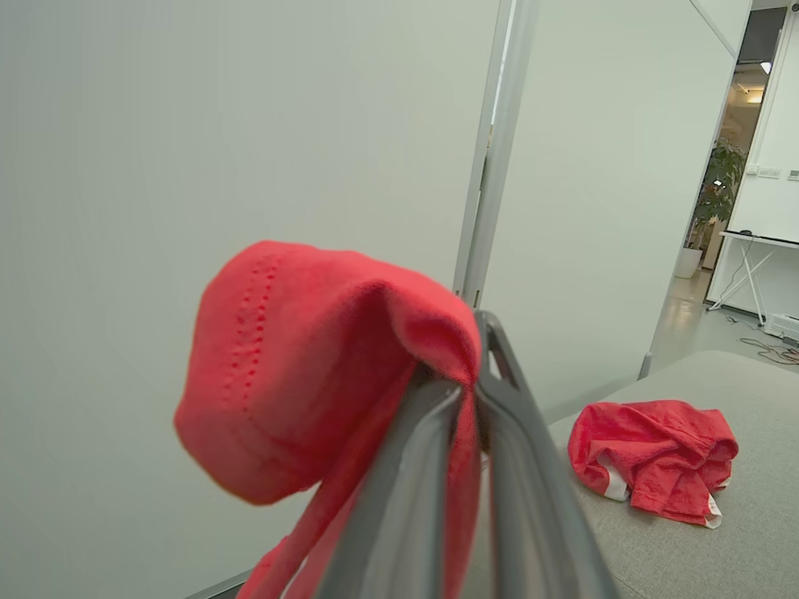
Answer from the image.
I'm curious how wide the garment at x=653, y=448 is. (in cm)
~18.5 cm
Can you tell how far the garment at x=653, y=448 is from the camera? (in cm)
~48.2 cm
